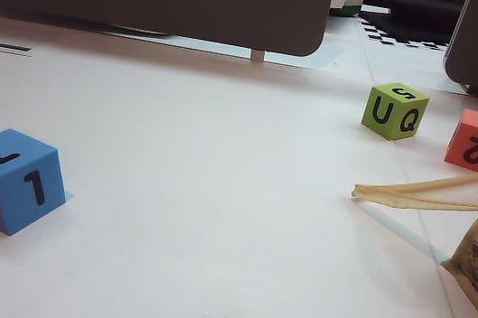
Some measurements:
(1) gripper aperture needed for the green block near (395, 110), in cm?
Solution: 7 centimeters
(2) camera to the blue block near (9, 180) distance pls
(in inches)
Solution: 11 inches
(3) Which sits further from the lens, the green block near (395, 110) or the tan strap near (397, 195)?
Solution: the green block
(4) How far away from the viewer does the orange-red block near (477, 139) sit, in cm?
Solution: 46 centimeters
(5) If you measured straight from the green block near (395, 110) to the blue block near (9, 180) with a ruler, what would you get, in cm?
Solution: 41 centimeters
